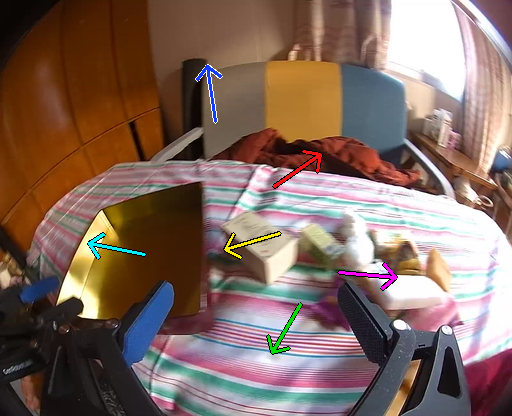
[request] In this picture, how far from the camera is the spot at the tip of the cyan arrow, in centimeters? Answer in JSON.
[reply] {"value_cm": 30.5}
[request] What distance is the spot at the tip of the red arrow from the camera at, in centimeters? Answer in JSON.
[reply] {"value_cm": 56.0}
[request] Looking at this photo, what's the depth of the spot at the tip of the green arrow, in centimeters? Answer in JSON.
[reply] {"value_cm": 18.6}
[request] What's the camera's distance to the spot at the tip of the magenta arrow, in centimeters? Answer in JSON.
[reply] {"value_cm": 19.5}
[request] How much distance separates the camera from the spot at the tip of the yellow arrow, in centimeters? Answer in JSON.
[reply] {"value_cm": 31.6}
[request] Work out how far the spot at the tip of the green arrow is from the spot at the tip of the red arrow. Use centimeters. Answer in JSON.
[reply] {"value_cm": 55.0}
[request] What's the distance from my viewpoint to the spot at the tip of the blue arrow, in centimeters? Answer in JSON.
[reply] {"value_cm": 94.7}
